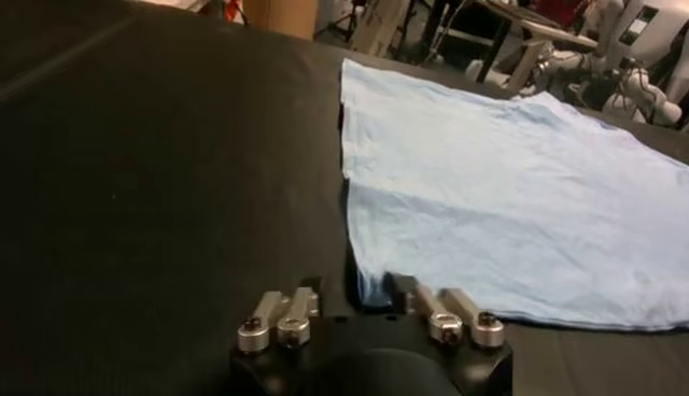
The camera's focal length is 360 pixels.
| lens-to-spot at x=415, y=121 distance | 18 in. |
| lens-to-spot at x=18, y=271 distance | 8 in. |
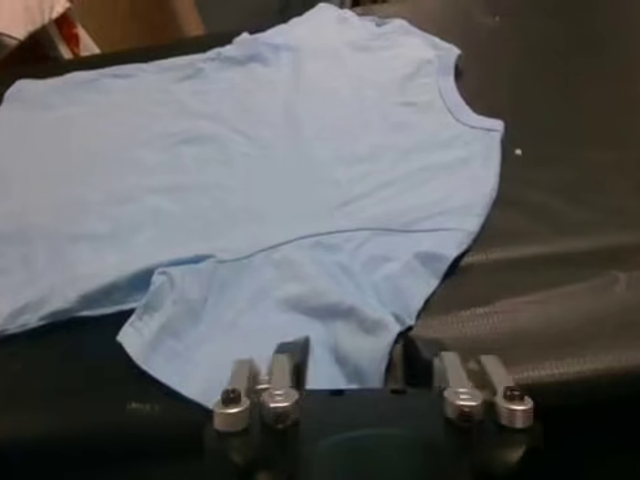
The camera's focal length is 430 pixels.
| lens-to-spot at x=227, y=144 distance | 15 in. |
| lens-to-spot at x=515, y=269 distance | 10 in. |
